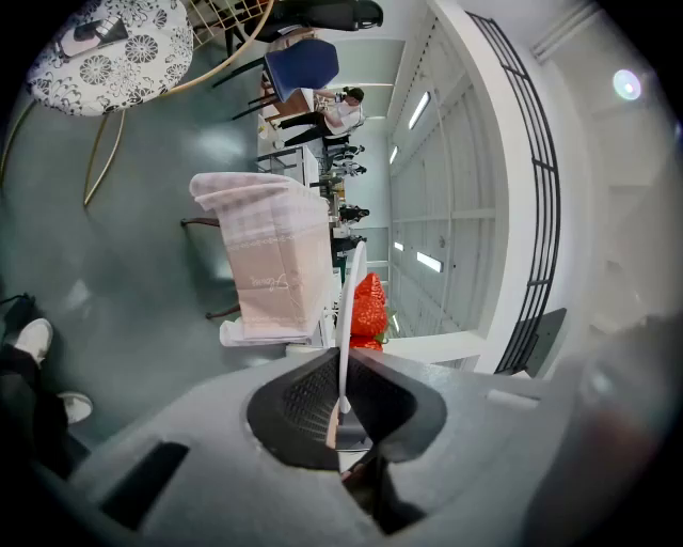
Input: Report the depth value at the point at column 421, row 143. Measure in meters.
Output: 3.089m
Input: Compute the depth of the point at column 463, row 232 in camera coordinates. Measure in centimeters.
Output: 222.4cm
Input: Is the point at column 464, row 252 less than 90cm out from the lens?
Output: no
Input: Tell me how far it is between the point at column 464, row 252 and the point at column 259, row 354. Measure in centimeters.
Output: 311.1cm
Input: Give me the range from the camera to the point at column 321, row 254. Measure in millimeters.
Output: 923mm
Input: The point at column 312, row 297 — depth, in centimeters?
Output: 70.0cm
